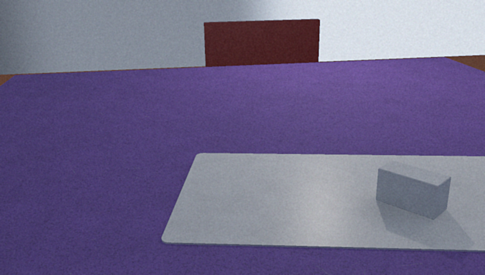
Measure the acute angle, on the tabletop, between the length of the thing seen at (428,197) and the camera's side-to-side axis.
44°
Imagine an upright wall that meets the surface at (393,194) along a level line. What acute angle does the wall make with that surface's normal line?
90°
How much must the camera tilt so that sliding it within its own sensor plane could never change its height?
70°
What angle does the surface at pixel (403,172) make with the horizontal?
1°
